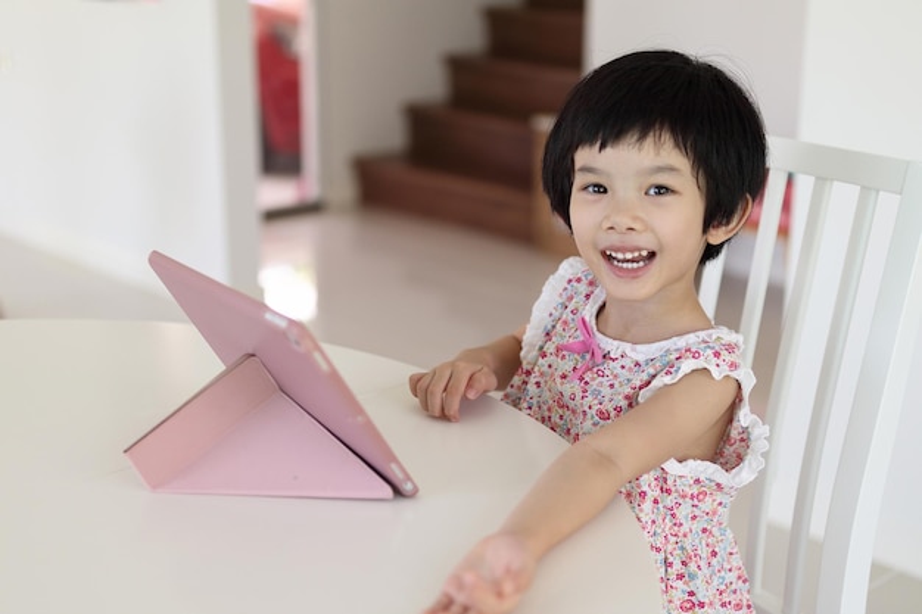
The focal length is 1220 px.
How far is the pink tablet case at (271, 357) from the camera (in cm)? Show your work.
Edge pixels: (126, 454), (396, 456)
Real span ≈ 24.9 cm
Span in pixels = √((396 - 126)² + (456 - 454)²) = 270 px
Distance from the camera = focal length × real span / span in pixels = 1220 × 24.9 / 270 = 112.5 cm
